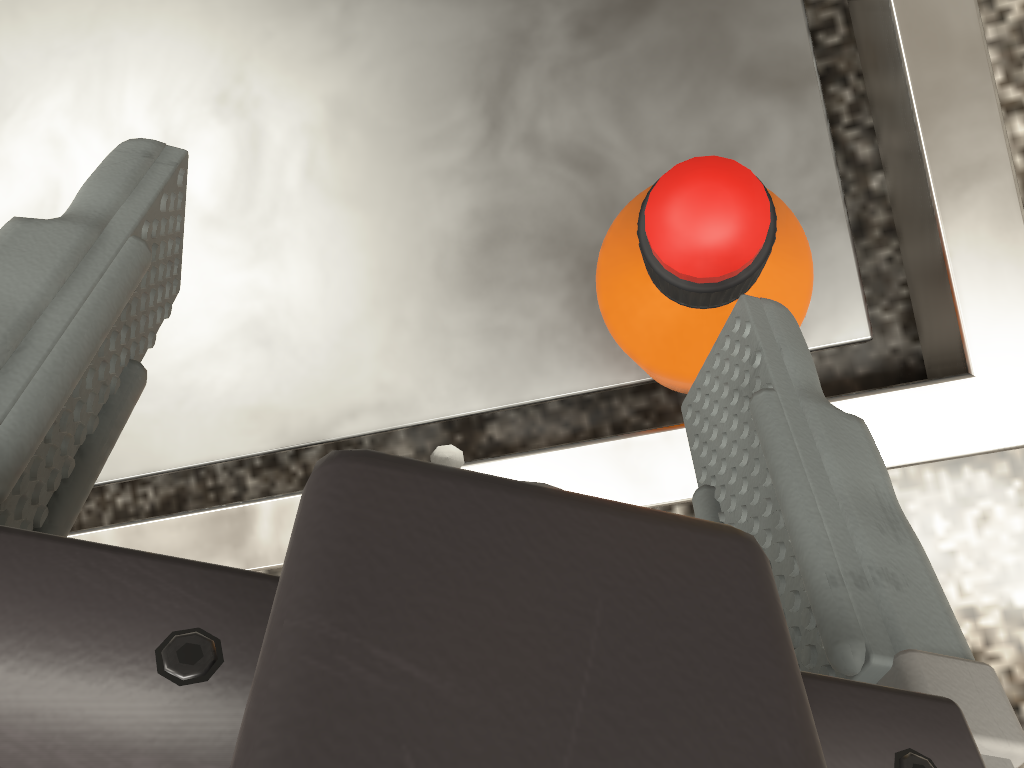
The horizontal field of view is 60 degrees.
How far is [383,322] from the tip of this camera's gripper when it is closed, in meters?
0.26

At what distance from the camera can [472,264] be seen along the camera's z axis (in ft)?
1.33

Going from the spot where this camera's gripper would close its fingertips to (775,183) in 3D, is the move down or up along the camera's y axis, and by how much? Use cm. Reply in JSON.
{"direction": "up", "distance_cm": 7.0}

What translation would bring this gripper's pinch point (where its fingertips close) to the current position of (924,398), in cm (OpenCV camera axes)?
(16.0, 2.2, 16.7)

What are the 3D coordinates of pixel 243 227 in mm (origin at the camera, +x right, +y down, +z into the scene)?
(-130, -76, 430)

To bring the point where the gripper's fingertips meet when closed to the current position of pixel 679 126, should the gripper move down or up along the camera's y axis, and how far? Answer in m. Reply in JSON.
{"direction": "up", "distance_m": 0.097}

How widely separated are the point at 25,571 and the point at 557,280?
342mm

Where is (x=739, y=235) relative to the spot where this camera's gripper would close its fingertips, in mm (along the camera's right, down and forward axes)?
(52, -12, 10)

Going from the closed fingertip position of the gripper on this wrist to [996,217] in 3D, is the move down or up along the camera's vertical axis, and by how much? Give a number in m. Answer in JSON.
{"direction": "up", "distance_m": 0.044}

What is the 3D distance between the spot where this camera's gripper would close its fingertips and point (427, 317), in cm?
25.5

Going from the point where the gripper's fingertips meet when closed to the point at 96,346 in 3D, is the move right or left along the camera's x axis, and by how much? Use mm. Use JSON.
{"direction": "left", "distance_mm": 40}

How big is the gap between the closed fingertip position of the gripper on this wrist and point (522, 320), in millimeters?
244

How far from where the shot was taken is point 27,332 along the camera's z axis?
100mm

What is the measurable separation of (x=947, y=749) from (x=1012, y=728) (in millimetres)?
21

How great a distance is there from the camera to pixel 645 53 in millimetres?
394

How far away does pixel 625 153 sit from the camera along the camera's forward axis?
394 millimetres

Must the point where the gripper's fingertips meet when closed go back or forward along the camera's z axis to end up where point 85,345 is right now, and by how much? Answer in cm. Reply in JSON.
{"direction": "back", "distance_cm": 5.4}

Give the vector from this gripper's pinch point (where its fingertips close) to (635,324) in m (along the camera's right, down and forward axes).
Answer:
(0.042, 0.001, 0.076)

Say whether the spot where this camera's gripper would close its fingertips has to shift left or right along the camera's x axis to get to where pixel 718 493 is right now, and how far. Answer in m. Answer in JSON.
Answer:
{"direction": "right", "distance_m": 0.043}

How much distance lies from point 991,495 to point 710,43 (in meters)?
0.23
